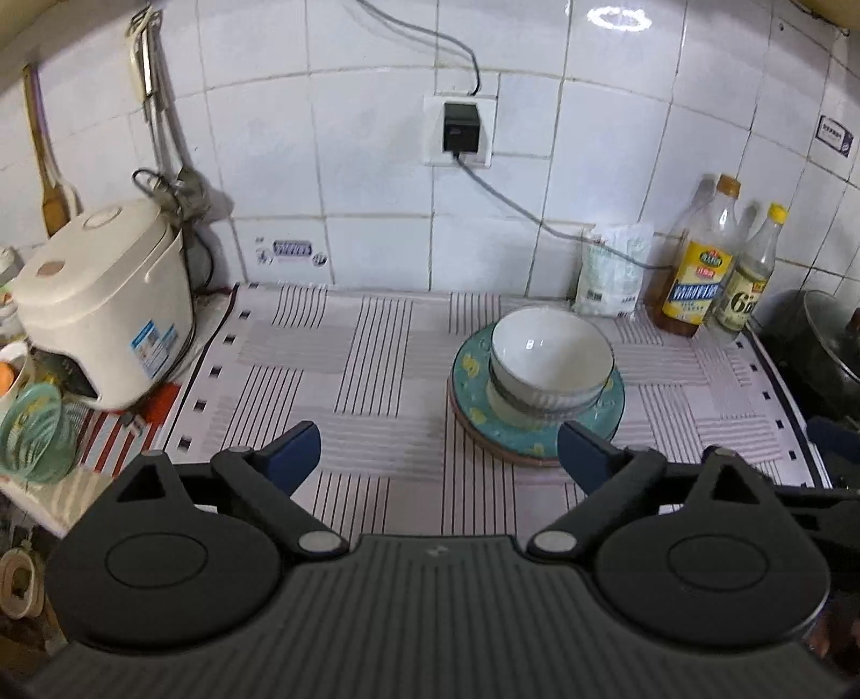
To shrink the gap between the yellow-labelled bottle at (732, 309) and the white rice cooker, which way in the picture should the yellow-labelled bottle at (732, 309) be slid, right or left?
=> left
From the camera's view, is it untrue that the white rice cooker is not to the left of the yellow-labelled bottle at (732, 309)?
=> yes
